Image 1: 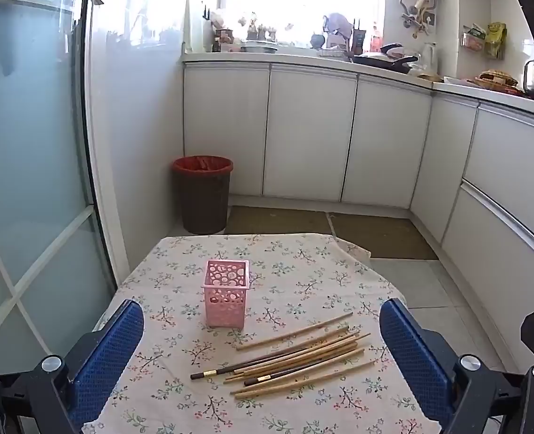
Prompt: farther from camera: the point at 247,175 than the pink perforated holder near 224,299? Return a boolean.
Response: true

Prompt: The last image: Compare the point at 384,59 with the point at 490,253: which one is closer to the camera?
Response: the point at 490,253

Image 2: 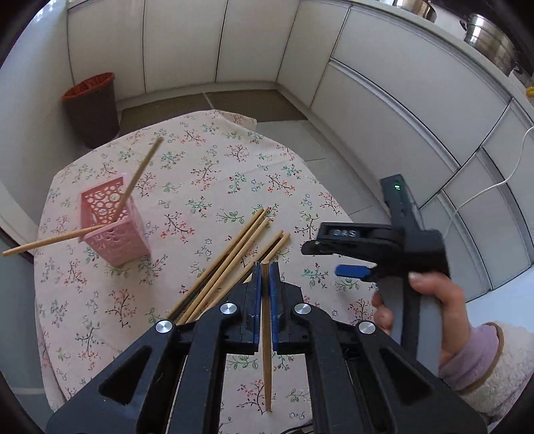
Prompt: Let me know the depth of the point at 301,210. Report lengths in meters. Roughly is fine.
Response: 0.37 meters

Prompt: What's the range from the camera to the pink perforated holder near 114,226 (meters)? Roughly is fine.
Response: 0.18 meters

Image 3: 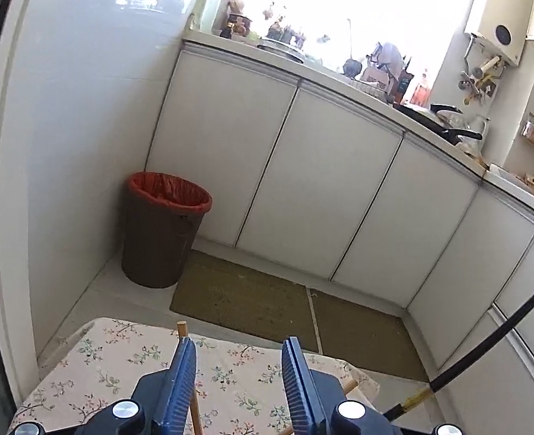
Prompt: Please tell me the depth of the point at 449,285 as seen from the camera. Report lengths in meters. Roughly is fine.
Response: 1.14 meters

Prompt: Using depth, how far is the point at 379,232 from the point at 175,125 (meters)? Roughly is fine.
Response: 0.83 meters

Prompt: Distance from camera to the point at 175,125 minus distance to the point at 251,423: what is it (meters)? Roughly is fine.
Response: 0.67 meters

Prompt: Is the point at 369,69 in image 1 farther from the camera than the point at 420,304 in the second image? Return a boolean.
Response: true

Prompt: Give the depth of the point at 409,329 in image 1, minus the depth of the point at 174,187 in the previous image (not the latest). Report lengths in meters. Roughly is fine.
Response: -0.25 meters

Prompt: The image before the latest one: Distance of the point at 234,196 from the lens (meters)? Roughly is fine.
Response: 0.35 meters

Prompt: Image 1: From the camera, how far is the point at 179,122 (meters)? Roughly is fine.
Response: 1.26 meters

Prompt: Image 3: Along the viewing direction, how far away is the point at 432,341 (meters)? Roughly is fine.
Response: 1.11 meters

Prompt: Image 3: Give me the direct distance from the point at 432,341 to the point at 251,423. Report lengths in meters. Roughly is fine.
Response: 0.99 meters

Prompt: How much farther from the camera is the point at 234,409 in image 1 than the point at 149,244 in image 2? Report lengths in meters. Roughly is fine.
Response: 0.08 meters

